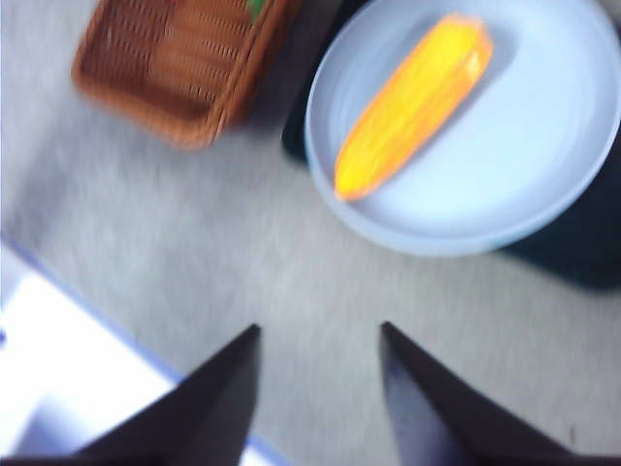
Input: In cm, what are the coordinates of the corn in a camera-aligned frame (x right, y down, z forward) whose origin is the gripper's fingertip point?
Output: (5.8, -11.1, 15.1)
